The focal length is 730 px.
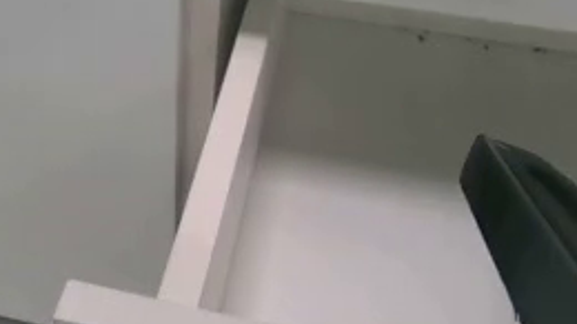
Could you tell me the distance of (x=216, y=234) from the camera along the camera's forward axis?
0.322 meters

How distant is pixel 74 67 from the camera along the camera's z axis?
441 mm

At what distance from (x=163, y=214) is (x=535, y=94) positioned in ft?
1.011

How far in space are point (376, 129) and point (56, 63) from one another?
9.87 inches

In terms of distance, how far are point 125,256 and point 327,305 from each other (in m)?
0.195

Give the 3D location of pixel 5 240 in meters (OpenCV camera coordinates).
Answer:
(-0.243, 0.067, 0.590)

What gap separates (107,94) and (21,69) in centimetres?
5.8

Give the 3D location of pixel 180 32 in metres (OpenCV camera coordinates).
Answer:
(-0.063, -0.074, 0.415)

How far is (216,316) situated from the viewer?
0.259 m

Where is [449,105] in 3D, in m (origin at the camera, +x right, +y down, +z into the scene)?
(0.120, -0.043, 0.600)

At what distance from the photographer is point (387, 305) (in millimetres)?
476

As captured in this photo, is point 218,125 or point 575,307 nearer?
point 575,307

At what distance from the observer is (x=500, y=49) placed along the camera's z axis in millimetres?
646

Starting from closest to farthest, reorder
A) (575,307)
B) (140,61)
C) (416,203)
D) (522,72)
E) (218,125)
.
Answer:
(575,307) → (218,125) → (140,61) → (416,203) → (522,72)

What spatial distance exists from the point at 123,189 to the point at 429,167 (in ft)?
0.734

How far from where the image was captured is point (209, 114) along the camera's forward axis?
0.468 metres

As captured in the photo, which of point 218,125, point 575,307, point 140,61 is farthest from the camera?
point 140,61

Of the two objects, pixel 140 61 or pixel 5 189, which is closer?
pixel 140 61

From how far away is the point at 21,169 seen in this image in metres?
0.520

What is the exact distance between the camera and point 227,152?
14.02 inches

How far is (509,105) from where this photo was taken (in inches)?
23.91

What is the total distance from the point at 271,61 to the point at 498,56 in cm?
25.5

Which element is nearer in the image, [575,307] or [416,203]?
[575,307]
